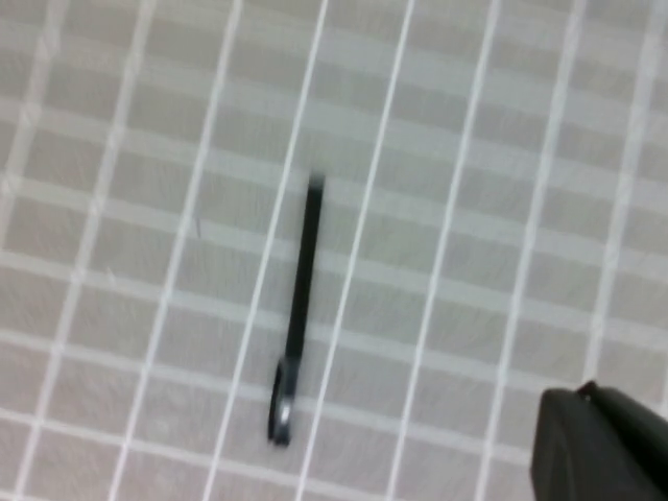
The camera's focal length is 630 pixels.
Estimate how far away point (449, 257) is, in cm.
35.4
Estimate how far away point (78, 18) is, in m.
0.351
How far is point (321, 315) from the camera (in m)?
0.348
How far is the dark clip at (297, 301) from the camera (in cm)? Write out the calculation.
Actual size ≈ 14.8 cm
Opposite edges: (276, 443), (316, 175)
Size in the image = sqrt((316 - 276)^2 + (443 - 175)^2) = 271 px
Depth = focal length * actual size / size in the image = 630 * 14.8 / 271 = 34.4 cm
